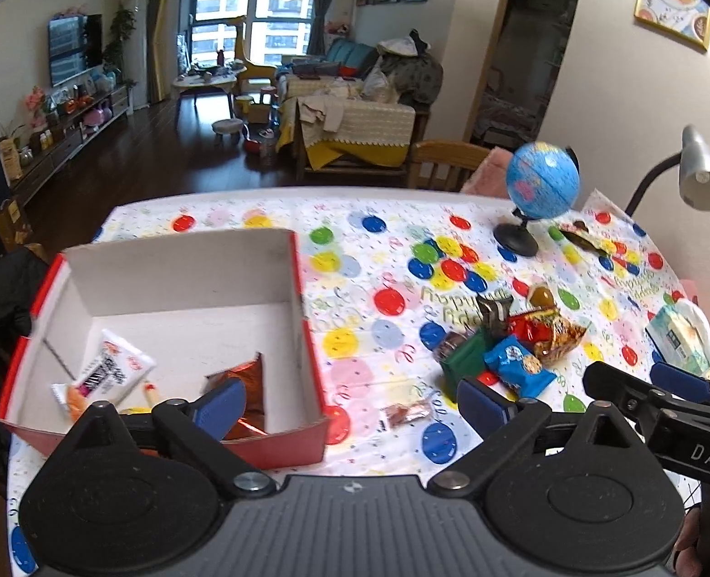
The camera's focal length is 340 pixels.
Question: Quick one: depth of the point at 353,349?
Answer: 38.0 cm

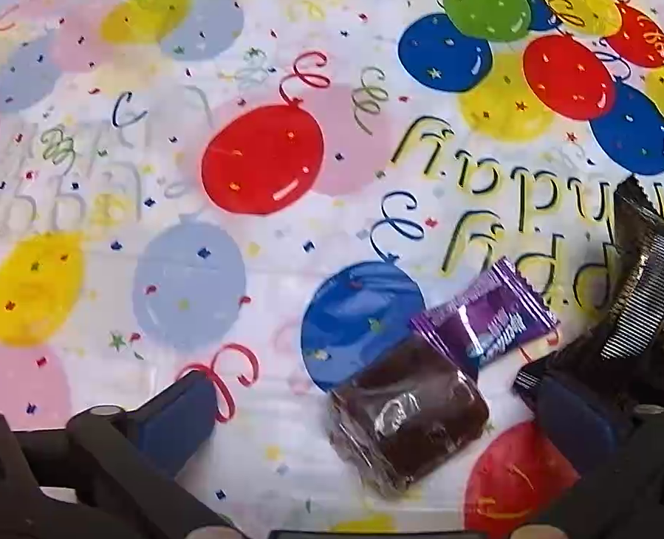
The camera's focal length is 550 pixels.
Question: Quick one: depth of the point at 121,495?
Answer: 7.4 cm

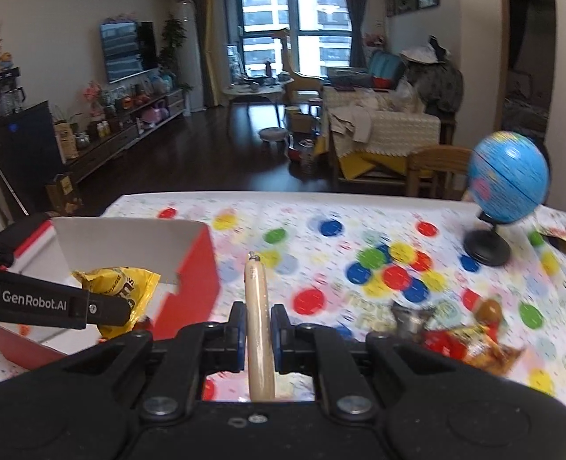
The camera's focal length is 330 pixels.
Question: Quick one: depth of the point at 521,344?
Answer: 32.6 cm

